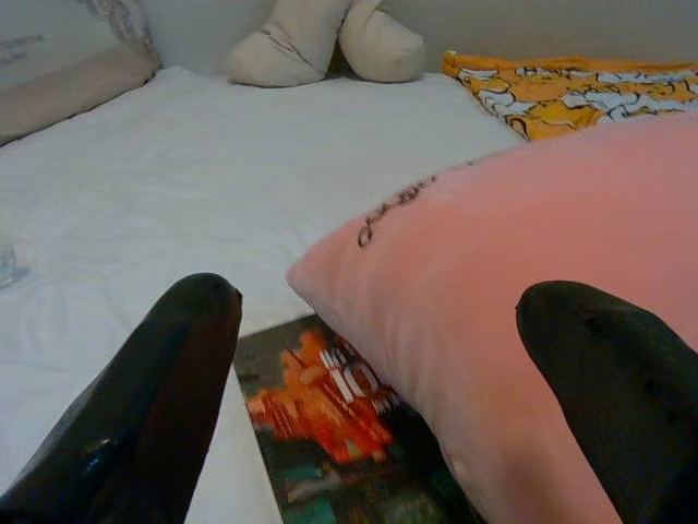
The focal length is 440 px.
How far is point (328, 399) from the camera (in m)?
0.264
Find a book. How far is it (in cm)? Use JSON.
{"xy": [352, 457], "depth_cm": 23.4}
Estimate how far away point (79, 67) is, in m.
0.877
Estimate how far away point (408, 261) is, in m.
0.208
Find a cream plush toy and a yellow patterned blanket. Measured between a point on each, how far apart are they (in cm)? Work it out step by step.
Cream plush toy: at (289, 54), depth ≈ 98.0 cm
Yellow patterned blanket: at (553, 97), depth ≈ 86.6 cm
Difference across the image ≈ 55.6 cm
Depth difference = 98.0 − 86.6 = 11.4 cm
Total distance = √(difference across the image² + depth difference²) = √(55.6² + 11.4²) = 56.8 cm
